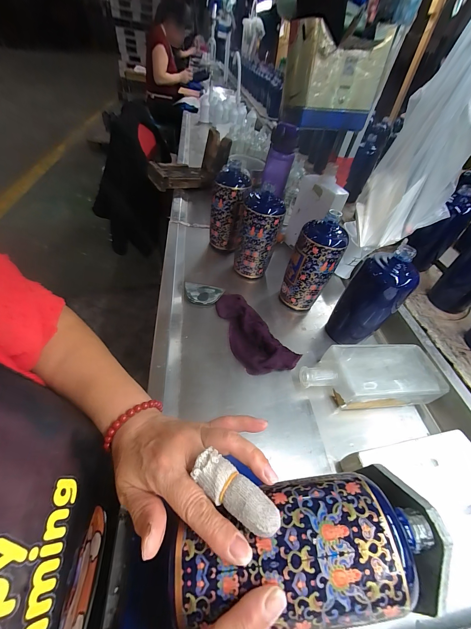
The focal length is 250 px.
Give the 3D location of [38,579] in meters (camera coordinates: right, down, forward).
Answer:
(-0.128, 0.173, 0.164)

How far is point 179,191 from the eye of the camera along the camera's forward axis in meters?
0.789

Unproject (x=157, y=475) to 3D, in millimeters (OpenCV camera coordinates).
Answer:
(-59, 121, 190)

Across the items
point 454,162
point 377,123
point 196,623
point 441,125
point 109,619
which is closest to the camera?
point 196,623

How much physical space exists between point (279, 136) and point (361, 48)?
0.831 ft

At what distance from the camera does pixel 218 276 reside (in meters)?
0.541

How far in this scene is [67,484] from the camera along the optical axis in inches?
7.77

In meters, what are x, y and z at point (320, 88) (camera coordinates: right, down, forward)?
(0.149, -0.396, 0.441)

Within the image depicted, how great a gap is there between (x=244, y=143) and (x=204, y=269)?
0.686 meters

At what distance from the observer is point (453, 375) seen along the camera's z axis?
1.375 feet

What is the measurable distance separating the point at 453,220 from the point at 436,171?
0.258m

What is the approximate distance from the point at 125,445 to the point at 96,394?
0.068 meters

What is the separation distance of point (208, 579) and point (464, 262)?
0.650 meters

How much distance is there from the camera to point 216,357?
0.411 meters

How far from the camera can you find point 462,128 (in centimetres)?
33.7

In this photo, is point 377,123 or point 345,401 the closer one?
point 345,401

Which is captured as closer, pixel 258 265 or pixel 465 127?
pixel 465 127

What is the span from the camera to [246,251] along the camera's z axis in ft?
1.670

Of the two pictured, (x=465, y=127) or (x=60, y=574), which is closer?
(x=60, y=574)

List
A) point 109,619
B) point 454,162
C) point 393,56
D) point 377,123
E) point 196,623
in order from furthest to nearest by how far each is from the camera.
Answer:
point 377,123, point 393,56, point 454,162, point 109,619, point 196,623

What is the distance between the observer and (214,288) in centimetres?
50.9

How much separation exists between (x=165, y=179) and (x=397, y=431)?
825 millimetres

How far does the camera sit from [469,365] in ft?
1.479
